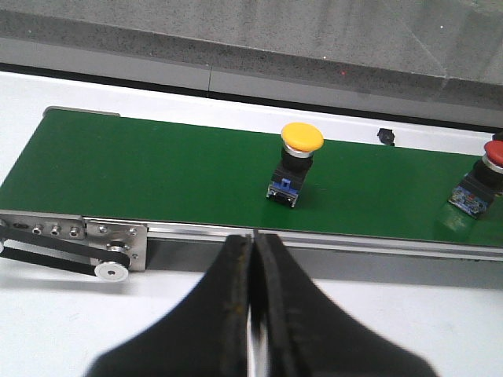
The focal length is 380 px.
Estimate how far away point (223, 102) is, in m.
0.627
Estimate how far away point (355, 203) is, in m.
0.394
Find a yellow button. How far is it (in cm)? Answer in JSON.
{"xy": [302, 137], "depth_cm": 33.3}
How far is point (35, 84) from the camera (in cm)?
56.9
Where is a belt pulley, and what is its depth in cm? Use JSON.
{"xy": [110, 271], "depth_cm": 33.1}
